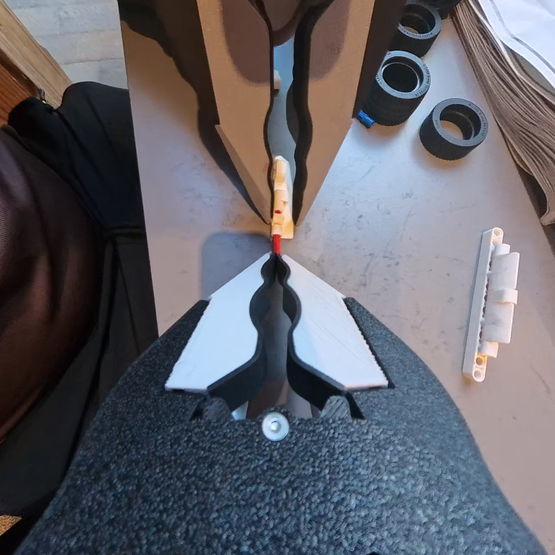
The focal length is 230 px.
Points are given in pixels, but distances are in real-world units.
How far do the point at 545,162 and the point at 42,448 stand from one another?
0.433 metres

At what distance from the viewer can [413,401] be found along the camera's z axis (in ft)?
0.199

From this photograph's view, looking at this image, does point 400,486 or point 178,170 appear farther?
point 178,170

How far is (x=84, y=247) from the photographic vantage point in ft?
0.697

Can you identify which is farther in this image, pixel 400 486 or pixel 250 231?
pixel 250 231

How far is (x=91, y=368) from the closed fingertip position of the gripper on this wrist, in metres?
0.198

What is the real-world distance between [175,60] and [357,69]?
15.9cm

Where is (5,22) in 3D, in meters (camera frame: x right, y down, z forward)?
(-0.578, -0.543, 0.495)

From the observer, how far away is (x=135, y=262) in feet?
0.799

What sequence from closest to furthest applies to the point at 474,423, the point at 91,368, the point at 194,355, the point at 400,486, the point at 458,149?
the point at 400,486, the point at 194,355, the point at 474,423, the point at 458,149, the point at 91,368

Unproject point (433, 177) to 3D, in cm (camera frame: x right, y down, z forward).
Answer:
(11.6, -7.4, 17.2)

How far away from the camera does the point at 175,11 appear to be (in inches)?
3.14

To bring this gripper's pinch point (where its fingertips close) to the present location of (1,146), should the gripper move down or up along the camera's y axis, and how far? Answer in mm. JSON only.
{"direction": "up", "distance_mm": 86}

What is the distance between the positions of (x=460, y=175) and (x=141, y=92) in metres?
0.245

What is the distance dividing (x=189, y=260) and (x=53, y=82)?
2.772 feet

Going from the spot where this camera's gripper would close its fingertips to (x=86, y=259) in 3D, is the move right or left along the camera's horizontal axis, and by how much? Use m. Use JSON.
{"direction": "left", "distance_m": 0.173}

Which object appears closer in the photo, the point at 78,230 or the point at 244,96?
the point at 244,96

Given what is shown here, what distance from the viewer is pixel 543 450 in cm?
13.9

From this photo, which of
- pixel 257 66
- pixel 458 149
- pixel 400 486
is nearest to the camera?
pixel 400 486

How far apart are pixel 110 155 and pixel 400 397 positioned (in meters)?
0.344

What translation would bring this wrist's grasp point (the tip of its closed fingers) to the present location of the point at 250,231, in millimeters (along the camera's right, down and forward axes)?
(-18, -17, 4)

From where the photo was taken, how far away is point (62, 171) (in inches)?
9.80

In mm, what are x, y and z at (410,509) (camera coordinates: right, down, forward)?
(23, 40, 41)

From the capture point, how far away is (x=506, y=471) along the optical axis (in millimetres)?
136

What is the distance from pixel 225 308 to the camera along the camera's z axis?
0.091 meters

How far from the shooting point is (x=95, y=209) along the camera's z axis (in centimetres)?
24.8

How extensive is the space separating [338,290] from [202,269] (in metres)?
0.089
